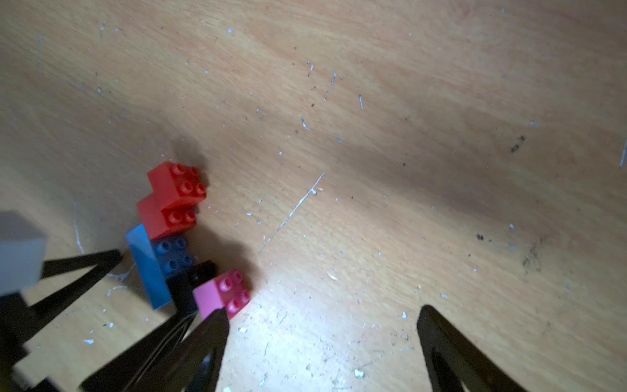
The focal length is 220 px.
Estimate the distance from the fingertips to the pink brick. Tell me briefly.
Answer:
Something like 4.0 inches.
